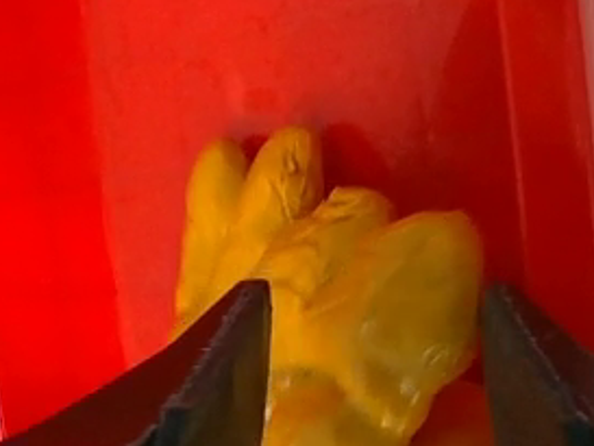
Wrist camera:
Pixel (112, 279) — depth (mm)? Answer: 297mm or so.
Estimate, in the real 3D scene, the distance from pixel (292, 96) to pixel (131, 351). I need it in mm. Answer: The distance is about 107mm.
Please identify which of pixel (292, 96) and pixel (549, 294) is nearest the camera. Answer: Closer: pixel (549, 294)
Find the distance between pixel (105, 229) and the camera. I need it in mm. Answer: I'd estimate 297mm.
i need the depth for pixel (442, 151)
I need it in mm. Answer: The depth is 221mm.
Length of the straight line joining pixel (442, 151) and pixel (105, 229) (mm)? Answer: It's about 129mm.
